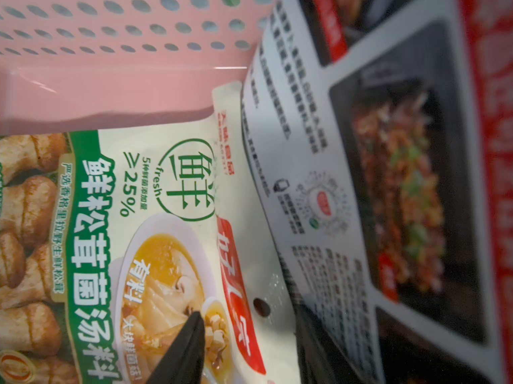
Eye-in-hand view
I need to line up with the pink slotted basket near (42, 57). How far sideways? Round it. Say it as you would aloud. Left: fourteen centimetres
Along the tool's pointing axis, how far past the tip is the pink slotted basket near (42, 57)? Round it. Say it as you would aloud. Eleven centimetres
